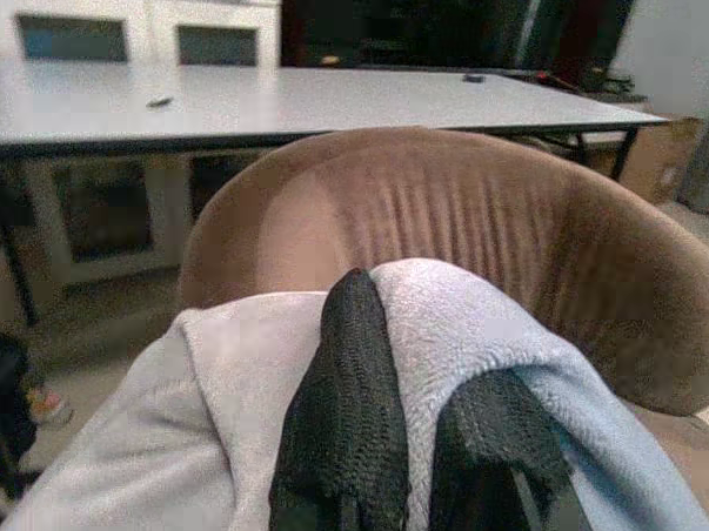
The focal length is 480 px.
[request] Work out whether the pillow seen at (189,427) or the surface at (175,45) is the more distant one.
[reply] The surface at (175,45)
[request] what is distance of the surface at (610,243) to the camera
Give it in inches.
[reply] 31.1 in
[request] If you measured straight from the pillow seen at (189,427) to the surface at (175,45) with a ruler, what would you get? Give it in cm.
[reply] 142.4 cm
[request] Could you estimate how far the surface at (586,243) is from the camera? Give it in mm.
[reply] 807 mm
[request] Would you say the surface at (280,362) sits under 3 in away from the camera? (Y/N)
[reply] N
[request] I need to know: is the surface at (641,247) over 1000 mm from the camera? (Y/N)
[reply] N
